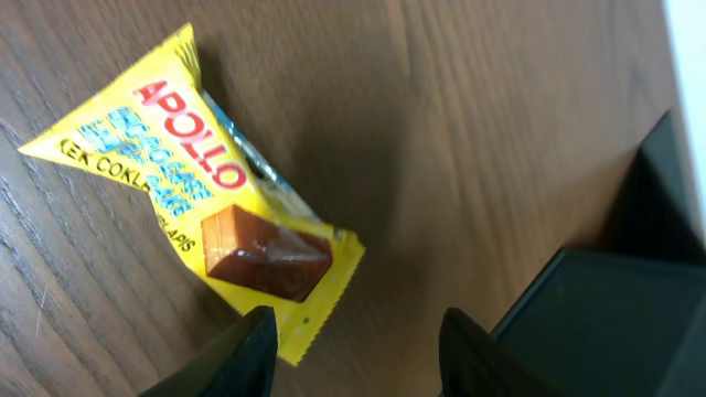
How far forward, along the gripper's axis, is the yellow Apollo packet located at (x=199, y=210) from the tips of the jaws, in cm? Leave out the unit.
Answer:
2.6
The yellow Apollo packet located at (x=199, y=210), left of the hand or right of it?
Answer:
left
